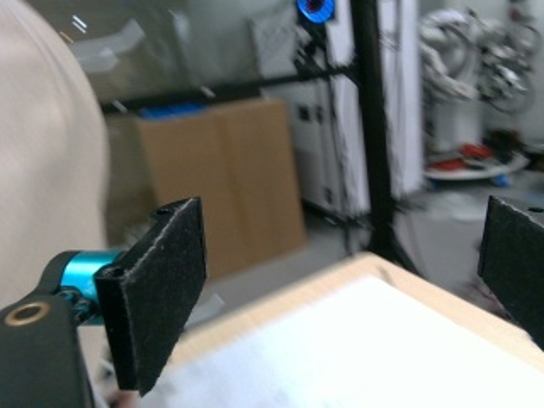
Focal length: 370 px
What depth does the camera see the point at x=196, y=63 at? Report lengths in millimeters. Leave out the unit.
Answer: 2814
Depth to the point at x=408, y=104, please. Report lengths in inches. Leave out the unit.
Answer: 91.8
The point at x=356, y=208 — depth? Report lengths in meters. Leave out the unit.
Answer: 2.452
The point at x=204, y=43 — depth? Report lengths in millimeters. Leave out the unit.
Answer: 2791
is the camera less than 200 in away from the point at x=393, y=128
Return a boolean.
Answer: true
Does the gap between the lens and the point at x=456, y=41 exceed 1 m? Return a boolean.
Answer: true
